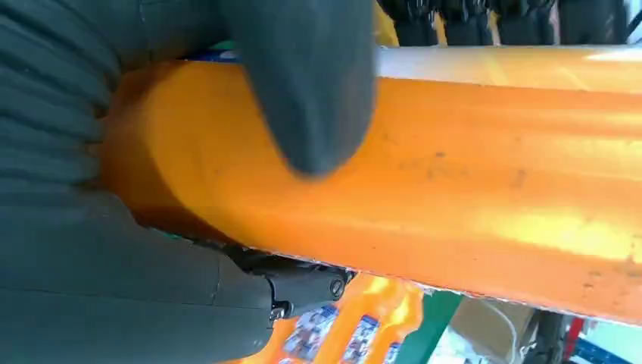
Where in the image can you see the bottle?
(470,174)

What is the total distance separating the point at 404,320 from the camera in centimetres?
39.8

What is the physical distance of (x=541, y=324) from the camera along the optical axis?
0.645 meters

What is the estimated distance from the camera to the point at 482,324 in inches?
26.75
